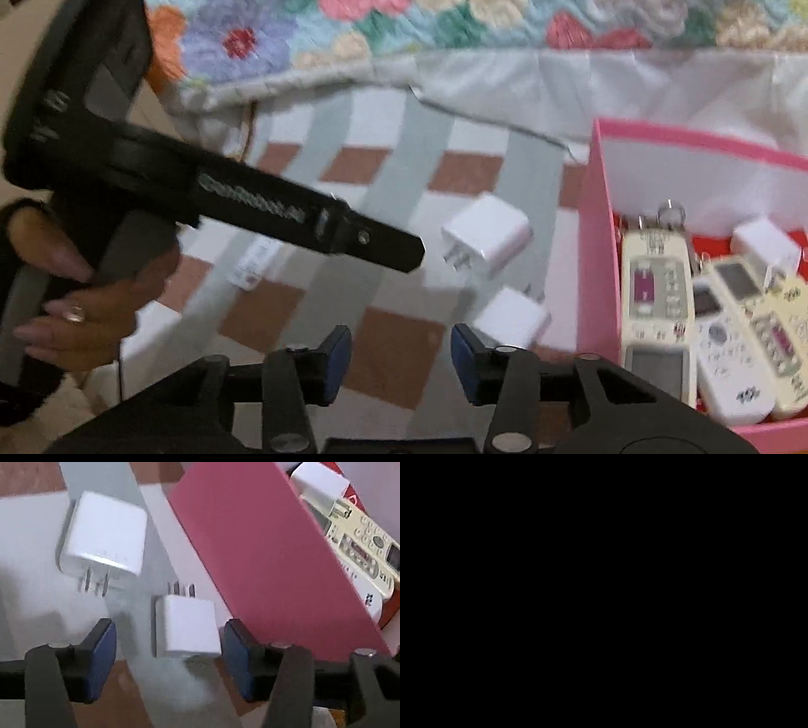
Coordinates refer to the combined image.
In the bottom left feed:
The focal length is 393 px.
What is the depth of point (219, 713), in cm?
25.5
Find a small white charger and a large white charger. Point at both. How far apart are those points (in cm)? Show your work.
Small white charger: pixel (186, 627), depth ≈ 25.7 cm
Large white charger: pixel (104, 536), depth ≈ 25.7 cm
Gap across the image ≈ 8.2 cm
Depth gap = 25.7 - 25.7 = 0.0 cm
Distance = √(gap across the image² + depth gap²) = √(8.2² + 0.0²) = 8.2 cm
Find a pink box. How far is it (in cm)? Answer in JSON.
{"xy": [271, 549], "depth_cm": 25.6}
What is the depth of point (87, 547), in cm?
24.7
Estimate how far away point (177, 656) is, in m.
0.258
